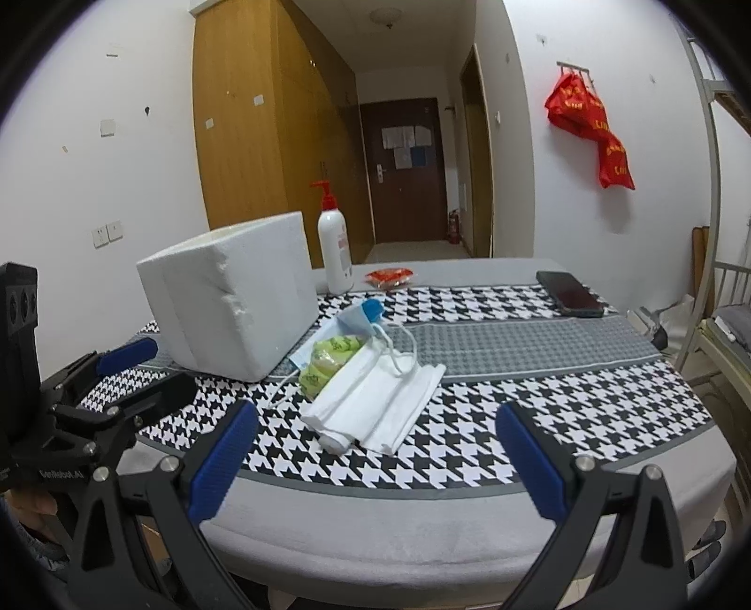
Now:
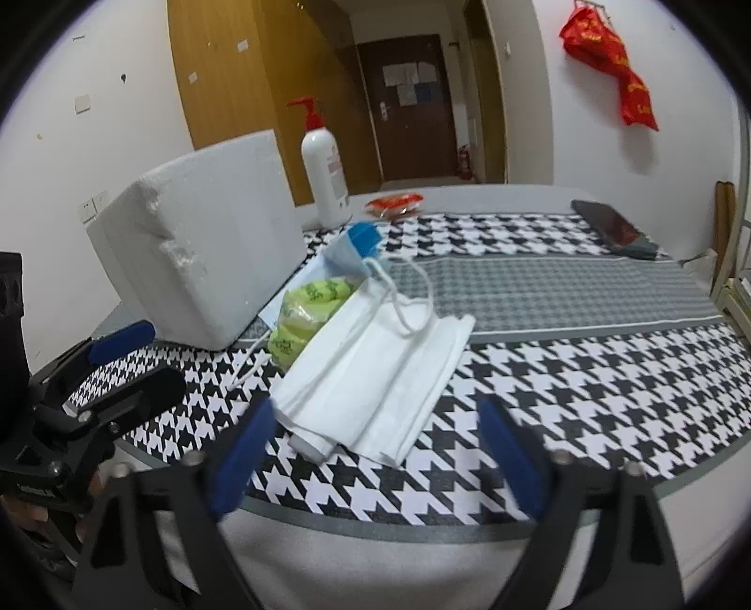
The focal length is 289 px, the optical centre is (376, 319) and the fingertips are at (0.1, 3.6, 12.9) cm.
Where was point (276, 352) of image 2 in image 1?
[306, 384]
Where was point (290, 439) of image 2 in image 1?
[319, 440]
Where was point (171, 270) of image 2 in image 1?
[228, 316]
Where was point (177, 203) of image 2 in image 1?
[238, 266]
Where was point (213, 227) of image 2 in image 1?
[260, 288]
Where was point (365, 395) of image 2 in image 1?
[371, 411]
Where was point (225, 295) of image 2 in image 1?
[263, 340]
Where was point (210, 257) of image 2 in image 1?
[256, 310]
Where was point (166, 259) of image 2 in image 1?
[226, 308]
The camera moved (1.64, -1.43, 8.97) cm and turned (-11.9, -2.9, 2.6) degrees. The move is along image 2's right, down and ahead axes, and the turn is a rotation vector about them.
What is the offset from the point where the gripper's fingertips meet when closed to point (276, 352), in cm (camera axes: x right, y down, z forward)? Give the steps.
In image 1: (306, 384)
Lens distortion: small
With the camera's turn undone = (306, 384) rotated by (11.9, 2.9, -2.6) degrees = (324, 325)
Disparity in x = 324 − 276 = 48 px
Pixels from centre = 324 − 376 = -52 px
Depth = (focal length × move right − pixels from centre × move ahead) ÷ disparity = (289 × 1.64 − (-52) × 8.97) ÷ 48 = (473.96 − (-466.44)) ÷ 48 = 940.4 ÷ 48 = 19.6 cm
Right of the camera ≈ -7.1 cm
Down from the camera ≈ 2.4 cm
From the fingertips = (right, down, depth) − fingertips = (-7.1, 2.4, 19.6) − (0.1, 3.6, 12.9) = (-7.2, -1.2, 6.7) cm
Would the fingertips close on that exact spot? no
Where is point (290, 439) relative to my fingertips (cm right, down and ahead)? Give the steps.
In image 1: (319, 440)
Lens distortion: small
With the camera's turn undone = (319, 440) rotated by (11.9, 2.9, -2.6) degrees = (341, 375)
Disparity in y = 375 − 439 = -64 px
Pixels from centre = 375 − 319 = 56 px
Depth = (focal length × move down − pixels from centre × move ahead) ÷ disparity = (289 × (-1.43) − 56 × 8.97) ÷ (-64) = (-413.27 − 502.32) ÷ (-64) = -915.59 ÷ (-64) = 14.3 cm
Right of the camera ≈ -4.7 cm
Down from the camera ≈ 6.6 cm
From the fingertips = (right, down, depth) − fingertips = (-4.7, 6.6, 14.3) − (0.1, 3.6, 12.9) = (-4.8, 3.0, 1.4) cm
Would the fingertips close on that exact spot? no
